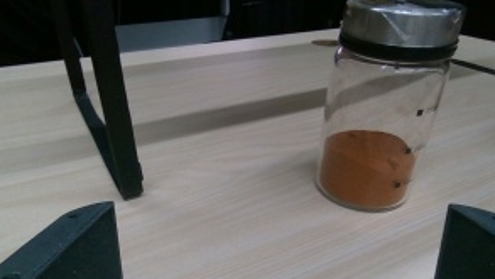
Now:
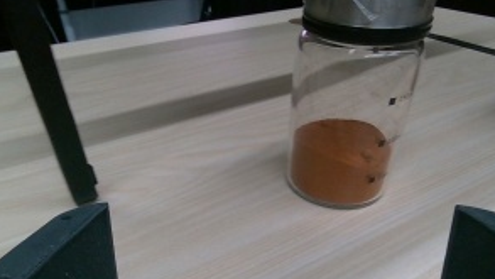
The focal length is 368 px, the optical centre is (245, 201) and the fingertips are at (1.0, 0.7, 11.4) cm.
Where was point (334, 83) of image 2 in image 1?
[365, 97]
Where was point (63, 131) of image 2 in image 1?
[118, 126]
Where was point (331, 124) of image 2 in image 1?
[360, 134]
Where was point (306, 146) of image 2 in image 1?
[336, 153]
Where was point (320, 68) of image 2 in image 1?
[353, 83]
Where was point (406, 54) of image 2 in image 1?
[432, 73]
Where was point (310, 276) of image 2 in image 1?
[338, 268]
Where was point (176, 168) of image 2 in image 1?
[213, 170]
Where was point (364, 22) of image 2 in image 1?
[397, 41]
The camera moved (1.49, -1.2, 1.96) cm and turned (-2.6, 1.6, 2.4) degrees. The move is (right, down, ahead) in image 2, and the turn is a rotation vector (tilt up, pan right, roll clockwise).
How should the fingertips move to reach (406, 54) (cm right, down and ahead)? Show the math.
Same point in image 1: (432, 73)
Lens distortion: small, but the point shifts too little to triangulate reliably
Depth ~ 17.3 cm
Right of the camera = (x - centre x) * depth / focal length = (406 - 245) * 17.3 / 368 = 7.6 cm
Down from the camera = (y - centre y) * depth / focal length = (54 - 201) * 17.3 / 368 = -6.9 cm
Offset = (right, down, depth) - fingertips = (7.6, -6.9, 17.3) - (1.0, 0.7, 11.4) = (6.6, -7.6, 5.9) cm
If I closed now, would that point be between the fingertips? no
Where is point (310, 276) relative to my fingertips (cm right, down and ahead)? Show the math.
Same point in image 1: (338, 268)
Lens distortion: small
Corrected for the turn = (338, 268) rotated by (2.6, -1.6, -2.4) degrees = (329, 247)
Parallax in y = 247 - 276 = -29 px
Pixels from centre = 247 - 201 = 46 px
Depth = (focal length * move down - pixels from centre * move ahead) / parallax = (368 * (-1.2) - 46 * 1.96) / (-29) = (-441.6 - 90.16) / (-29) = -531.76 / (-29) = 18.3 cm
Right of the camera = (x - centre x) * depth / focal length = (310 - 245) * 18.3 / 368 = 3.2 cm
Down from the camera = (y - centre y) * depth / focal length = (276 - 201) * 18.3 / 368 = 3.7 cm
Offset = (right, down, depth) - fingertips = (3.2, 3.7, 18.3) - (1.0, 0.7, 11.4) = (2.2, 3.0, 6.9) cm
If I closed now, would that point be between the fingertips? no
